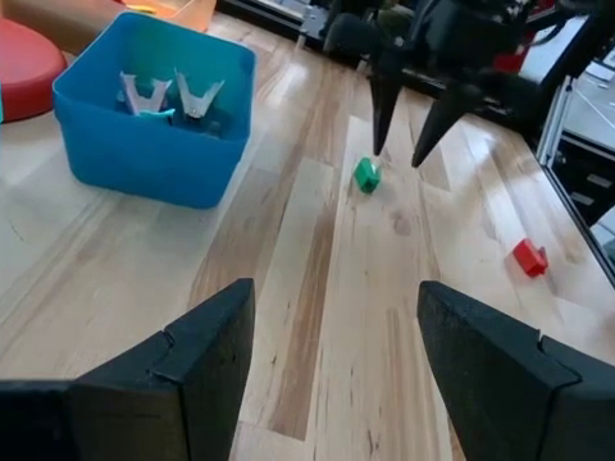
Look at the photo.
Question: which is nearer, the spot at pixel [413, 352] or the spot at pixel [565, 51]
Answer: spot at pixel [413, 352]

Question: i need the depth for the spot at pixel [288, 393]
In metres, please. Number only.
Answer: 0.232

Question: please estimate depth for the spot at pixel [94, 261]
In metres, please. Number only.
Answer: 0.251

